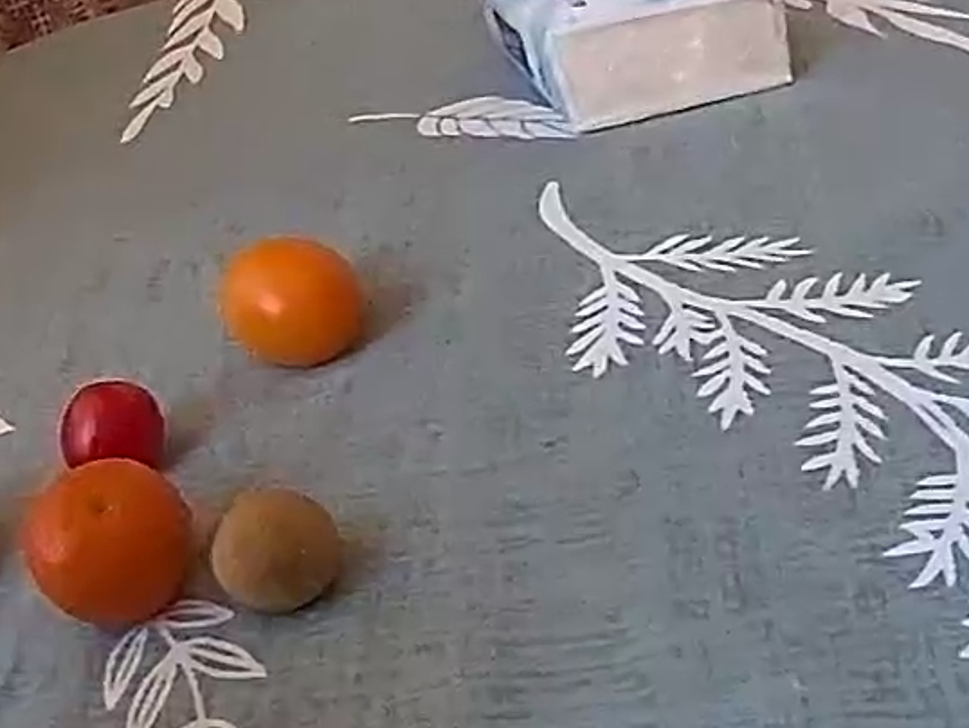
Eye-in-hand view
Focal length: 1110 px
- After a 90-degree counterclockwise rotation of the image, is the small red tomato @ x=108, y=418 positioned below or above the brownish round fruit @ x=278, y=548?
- Below.
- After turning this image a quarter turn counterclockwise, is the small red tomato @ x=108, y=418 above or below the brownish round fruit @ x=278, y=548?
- Below.
